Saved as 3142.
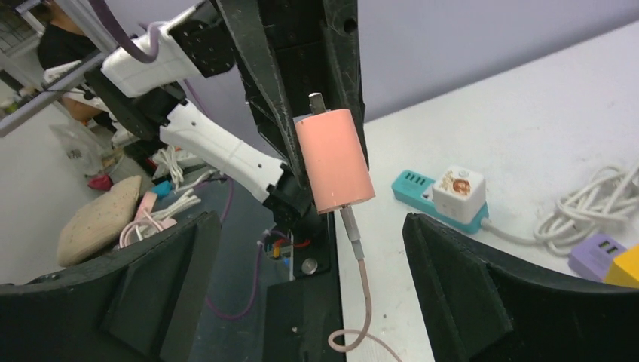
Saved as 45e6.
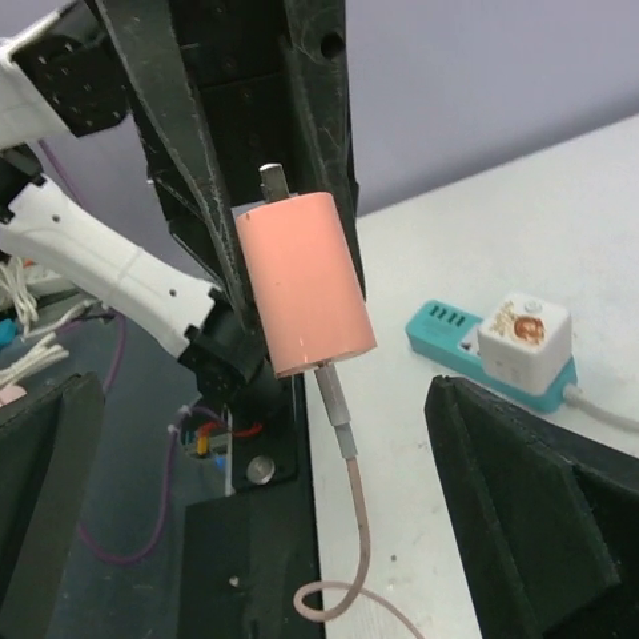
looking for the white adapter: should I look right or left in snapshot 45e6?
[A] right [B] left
[A] right
